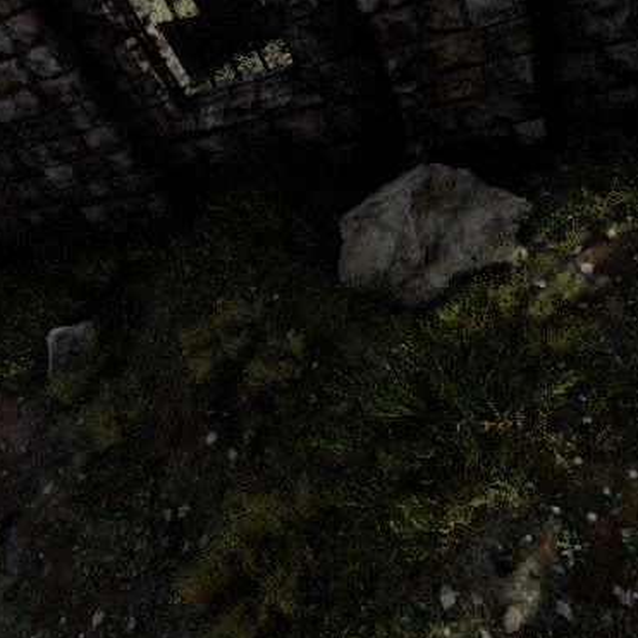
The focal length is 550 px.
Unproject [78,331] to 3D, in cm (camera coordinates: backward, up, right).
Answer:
(-695, -11, -292)

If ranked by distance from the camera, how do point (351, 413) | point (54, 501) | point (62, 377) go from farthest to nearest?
point (62, 377) > point (54, 501) > point (351, 413)

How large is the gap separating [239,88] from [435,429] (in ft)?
14.8

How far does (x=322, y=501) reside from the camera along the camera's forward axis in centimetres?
407

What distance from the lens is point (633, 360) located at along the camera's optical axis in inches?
146

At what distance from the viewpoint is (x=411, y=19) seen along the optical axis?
455 centimetres

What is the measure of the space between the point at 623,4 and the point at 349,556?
4897 millimetres

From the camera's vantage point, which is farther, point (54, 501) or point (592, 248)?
point (54, 501)

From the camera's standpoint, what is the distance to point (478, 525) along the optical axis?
3574 millimetres

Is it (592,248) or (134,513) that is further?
(134,513)

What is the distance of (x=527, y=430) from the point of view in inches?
148

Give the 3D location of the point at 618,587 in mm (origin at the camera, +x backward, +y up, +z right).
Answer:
(-3055, -1450, 1646)

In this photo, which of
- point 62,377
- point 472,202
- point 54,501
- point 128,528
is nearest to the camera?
point 472,202

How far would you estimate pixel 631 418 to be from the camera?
3.50 meters

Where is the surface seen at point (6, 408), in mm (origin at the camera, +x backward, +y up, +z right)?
(-7039, -1047, -3779)

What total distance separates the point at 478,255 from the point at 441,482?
1964mm

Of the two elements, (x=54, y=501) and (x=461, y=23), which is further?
(x=54, y=501)

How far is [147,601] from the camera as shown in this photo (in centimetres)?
468

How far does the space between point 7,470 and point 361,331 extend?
435 cm

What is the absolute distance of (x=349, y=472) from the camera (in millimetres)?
4199

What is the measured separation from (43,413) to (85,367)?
698mm

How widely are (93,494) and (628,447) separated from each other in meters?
4.81

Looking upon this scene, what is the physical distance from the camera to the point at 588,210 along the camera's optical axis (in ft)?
15.3
